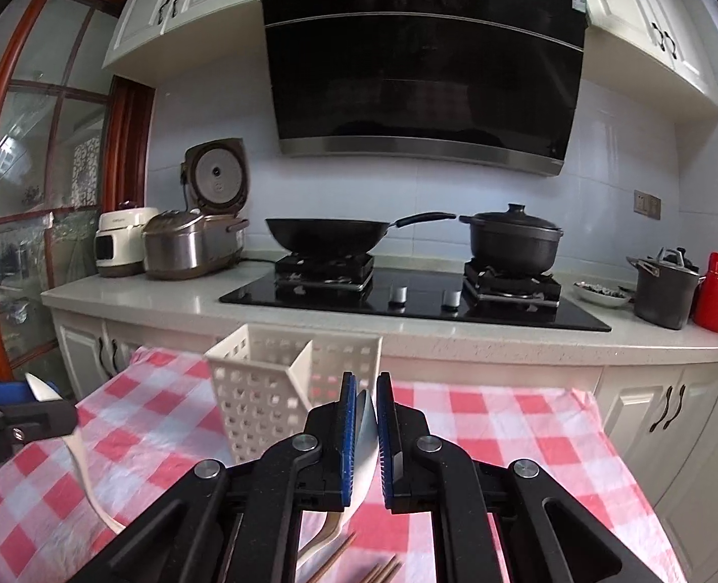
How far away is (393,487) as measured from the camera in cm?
6.6

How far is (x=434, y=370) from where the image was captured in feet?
1.573

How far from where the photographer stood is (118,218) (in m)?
0.770

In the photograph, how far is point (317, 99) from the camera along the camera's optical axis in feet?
2.562

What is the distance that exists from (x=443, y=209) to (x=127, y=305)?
36.99 inches

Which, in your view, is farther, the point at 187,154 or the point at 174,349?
the point at 187,154

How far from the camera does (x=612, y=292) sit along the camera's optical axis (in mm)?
701

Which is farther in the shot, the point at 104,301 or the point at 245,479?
the point at 104,301

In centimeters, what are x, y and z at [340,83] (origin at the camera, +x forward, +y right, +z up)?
(74.0, -5.3, 58.9)

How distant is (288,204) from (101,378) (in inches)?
32.97

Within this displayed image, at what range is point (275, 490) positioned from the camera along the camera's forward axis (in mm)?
59

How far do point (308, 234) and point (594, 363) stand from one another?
622 mm

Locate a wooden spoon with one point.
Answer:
[362, 429]

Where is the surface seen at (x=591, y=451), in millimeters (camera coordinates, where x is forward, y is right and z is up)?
(288, 311, -209)

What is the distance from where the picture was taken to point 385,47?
648 mm

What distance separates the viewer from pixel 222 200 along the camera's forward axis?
0.994m

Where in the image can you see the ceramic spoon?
[79,461]

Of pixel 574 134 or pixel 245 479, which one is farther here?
pixel 574 134

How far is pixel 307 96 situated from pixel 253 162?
35.5 cm
